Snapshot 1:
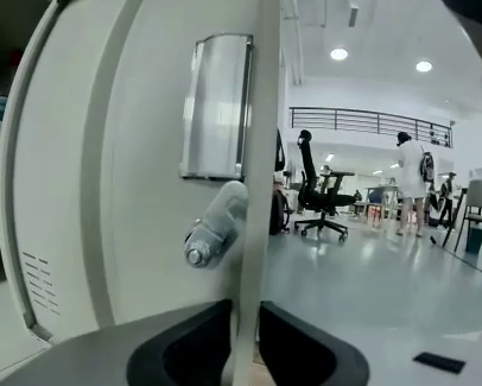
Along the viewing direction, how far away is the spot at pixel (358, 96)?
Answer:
466 centimeters
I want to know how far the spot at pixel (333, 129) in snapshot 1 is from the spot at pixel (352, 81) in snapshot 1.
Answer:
165 centimeters
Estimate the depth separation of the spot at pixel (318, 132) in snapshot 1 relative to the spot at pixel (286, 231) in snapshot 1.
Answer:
346 centimeters
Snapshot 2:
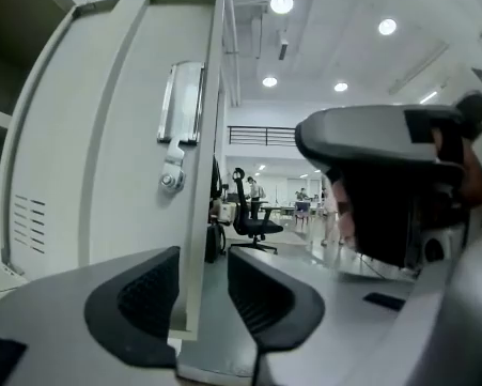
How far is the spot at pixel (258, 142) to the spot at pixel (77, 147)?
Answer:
611 centimeters
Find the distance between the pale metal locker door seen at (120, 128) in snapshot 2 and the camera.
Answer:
12 centimeters
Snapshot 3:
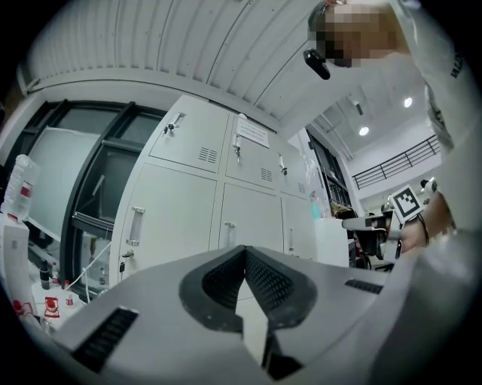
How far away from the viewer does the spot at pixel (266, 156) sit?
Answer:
60 centimeters
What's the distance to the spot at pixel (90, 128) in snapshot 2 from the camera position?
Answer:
11 centimeters
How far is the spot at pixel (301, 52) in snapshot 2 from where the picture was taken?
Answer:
375 centimeters
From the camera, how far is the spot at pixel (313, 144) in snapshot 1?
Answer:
550 centimeters
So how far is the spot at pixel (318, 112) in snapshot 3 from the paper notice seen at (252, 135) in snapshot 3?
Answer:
131 centimeters
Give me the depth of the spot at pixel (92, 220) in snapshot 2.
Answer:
11 centimeters
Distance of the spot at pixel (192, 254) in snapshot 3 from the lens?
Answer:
29 centimeters
